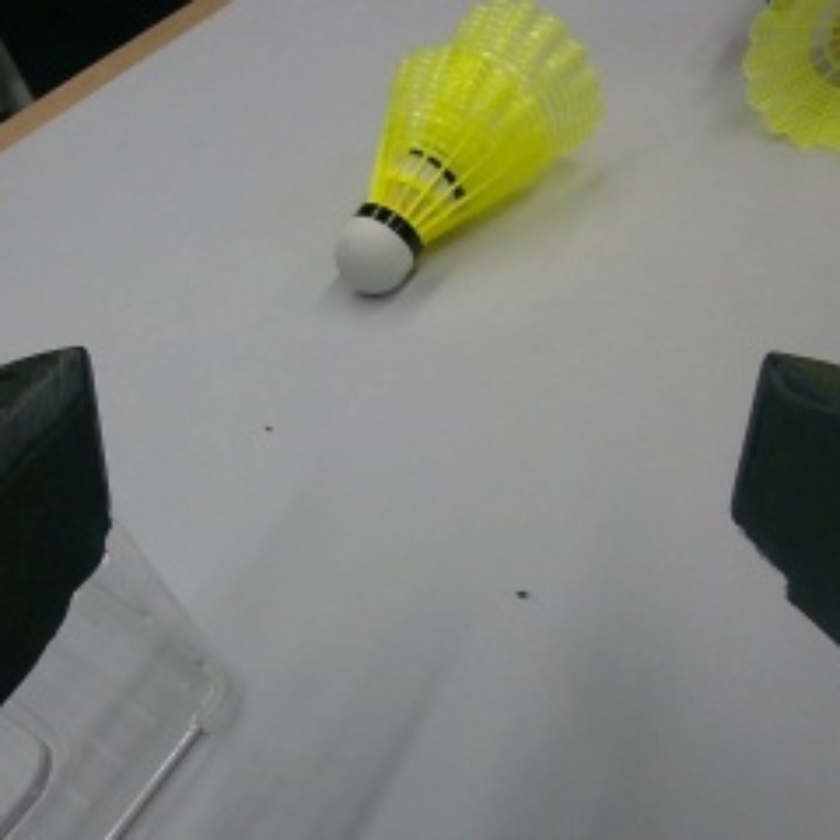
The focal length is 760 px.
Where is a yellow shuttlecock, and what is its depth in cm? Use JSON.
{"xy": [498, 99], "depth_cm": 26.1}
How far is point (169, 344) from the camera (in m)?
0.274
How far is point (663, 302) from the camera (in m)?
0.234
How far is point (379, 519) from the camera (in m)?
0.200
